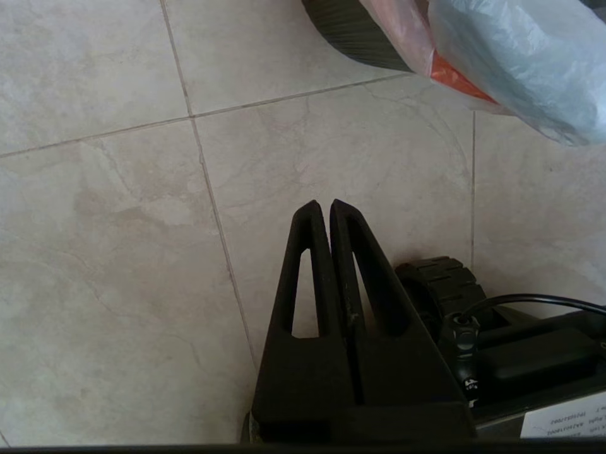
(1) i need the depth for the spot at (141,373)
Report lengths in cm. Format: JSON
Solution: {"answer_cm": 48.5}
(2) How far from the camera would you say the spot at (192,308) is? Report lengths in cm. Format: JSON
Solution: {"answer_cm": 47.0}
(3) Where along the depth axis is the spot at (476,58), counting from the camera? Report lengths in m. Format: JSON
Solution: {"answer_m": 0.155}
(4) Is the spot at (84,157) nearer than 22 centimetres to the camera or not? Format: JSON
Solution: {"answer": false}
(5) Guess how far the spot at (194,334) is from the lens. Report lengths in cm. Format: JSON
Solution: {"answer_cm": 48.4}
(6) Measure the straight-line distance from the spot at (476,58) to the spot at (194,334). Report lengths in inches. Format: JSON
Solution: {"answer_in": 16.8}
